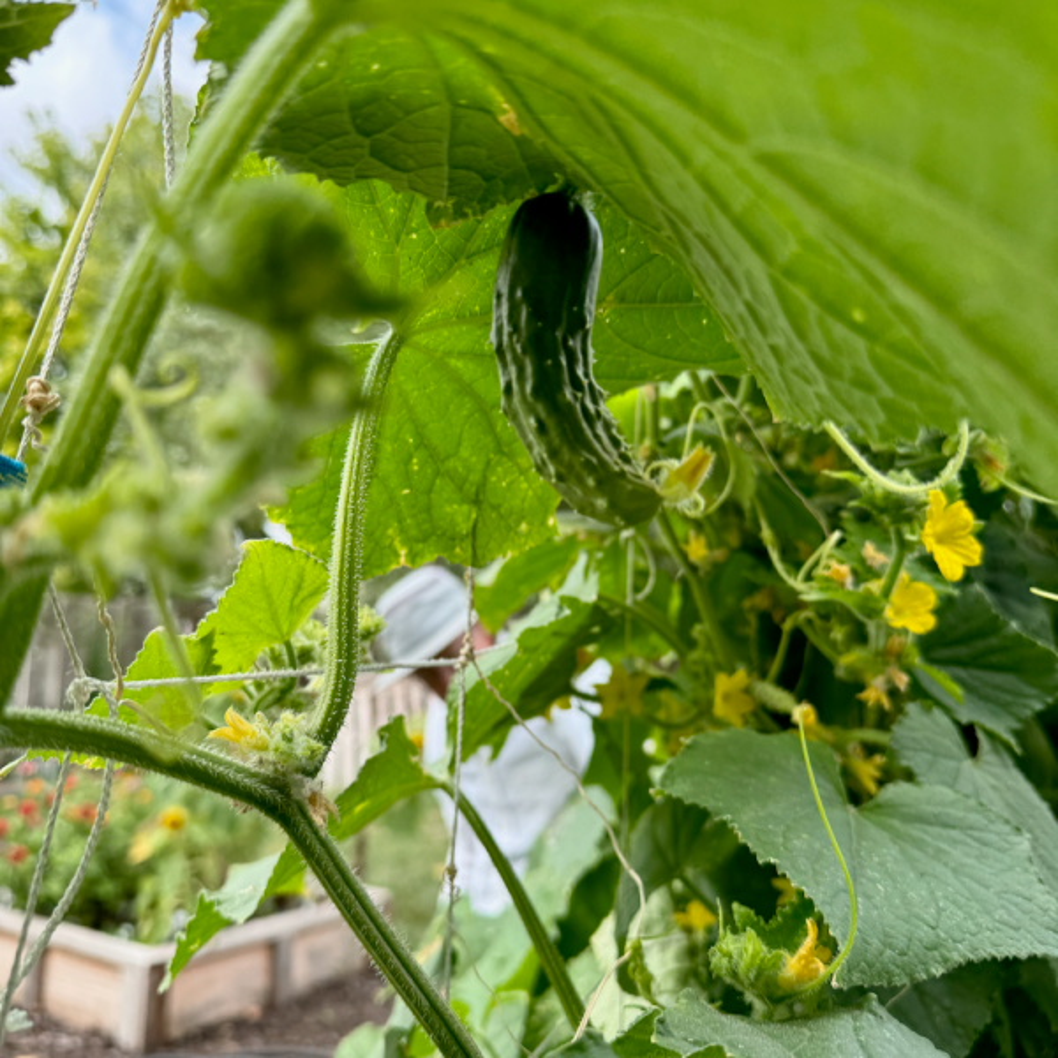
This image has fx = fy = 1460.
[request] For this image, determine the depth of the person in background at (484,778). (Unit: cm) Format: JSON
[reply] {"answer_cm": 299.7}
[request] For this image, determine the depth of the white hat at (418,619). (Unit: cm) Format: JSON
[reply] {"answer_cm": 297.1}
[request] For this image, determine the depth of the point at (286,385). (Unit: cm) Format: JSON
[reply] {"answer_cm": 70.8}
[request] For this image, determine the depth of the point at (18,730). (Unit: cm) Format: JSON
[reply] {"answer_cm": 84.9}
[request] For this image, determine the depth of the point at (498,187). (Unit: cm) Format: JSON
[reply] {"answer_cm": 103.5}
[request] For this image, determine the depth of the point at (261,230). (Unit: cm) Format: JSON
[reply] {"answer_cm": 71.2}
